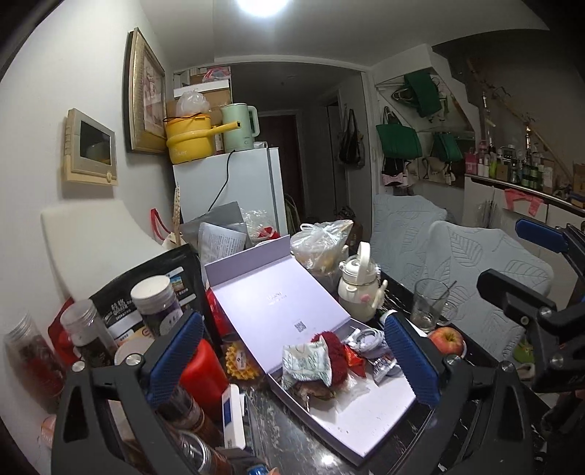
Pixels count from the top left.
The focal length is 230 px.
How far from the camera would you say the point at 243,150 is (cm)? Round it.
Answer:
Close to 95cm.
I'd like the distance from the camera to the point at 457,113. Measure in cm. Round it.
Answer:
Its depth is about 187cm.
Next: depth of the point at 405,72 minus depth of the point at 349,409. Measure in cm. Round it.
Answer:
Roughly 88cm.
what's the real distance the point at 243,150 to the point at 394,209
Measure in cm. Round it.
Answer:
~76cm
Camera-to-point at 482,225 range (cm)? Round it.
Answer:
122cm.
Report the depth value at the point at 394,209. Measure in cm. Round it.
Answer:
The point at 394,209 sits about 98cm away.
